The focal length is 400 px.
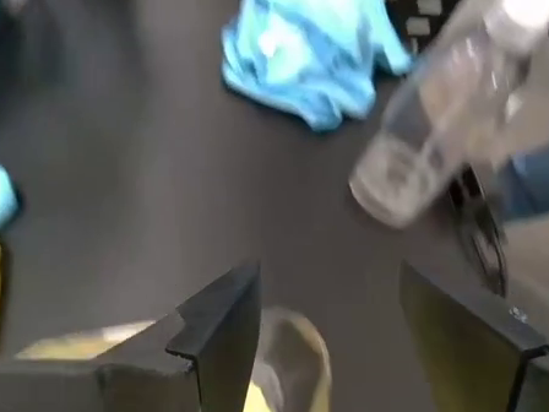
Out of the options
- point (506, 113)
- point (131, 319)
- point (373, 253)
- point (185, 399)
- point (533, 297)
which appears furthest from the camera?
point (533, 297)

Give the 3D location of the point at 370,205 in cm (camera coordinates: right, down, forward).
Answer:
(9.4, 0.0, 38.3)

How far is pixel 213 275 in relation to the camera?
341 mm

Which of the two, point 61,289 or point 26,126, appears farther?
point 26,126

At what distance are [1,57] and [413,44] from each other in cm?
65.8

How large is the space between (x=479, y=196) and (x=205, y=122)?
0.283 metres

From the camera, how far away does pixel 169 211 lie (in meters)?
0.361

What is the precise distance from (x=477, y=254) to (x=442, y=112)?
0.192 meters

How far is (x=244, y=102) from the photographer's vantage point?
1.418 ft

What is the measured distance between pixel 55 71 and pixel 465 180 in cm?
42.5

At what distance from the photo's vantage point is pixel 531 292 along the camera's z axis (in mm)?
1259

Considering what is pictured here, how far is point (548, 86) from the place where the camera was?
1691mm

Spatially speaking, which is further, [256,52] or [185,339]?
[256,52]

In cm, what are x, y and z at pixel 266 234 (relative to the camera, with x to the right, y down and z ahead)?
(-0.7, 2.7, 36.6)

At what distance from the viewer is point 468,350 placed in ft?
0.231

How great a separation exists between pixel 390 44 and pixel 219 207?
0.934ft

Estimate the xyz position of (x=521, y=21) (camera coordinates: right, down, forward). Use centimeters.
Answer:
(13.9, -10.4, 21.7)

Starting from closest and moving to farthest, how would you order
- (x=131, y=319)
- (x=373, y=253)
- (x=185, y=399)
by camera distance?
1. (x=185, y=399)
2. (x=131, y=319)
3. (x=373, y=253)

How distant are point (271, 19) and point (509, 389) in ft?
1.482

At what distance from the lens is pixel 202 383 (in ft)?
0.201

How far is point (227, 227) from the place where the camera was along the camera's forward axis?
0.363 meters

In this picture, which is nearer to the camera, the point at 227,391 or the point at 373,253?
the point at 227,391

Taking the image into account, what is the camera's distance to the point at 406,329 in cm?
34.4
